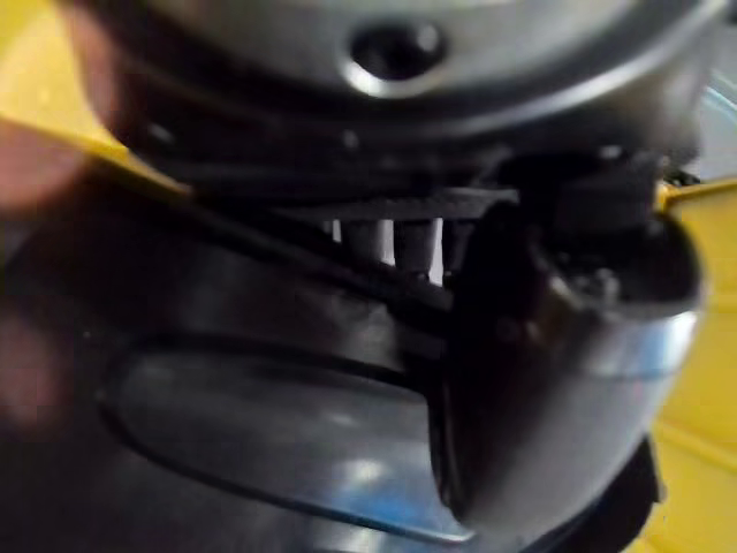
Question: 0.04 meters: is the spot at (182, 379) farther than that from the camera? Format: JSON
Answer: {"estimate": true}

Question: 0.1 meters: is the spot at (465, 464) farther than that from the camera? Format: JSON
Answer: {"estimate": false}

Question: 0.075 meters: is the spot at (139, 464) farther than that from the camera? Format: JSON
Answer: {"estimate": true}

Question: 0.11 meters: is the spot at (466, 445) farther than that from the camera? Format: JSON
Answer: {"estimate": false}

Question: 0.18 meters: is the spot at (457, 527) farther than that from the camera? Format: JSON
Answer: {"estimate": false}

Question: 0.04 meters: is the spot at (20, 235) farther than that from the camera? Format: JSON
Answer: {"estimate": true}

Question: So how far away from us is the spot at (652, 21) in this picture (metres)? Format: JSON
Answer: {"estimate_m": 0.037}

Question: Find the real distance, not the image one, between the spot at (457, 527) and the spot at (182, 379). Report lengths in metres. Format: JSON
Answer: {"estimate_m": 0.096}

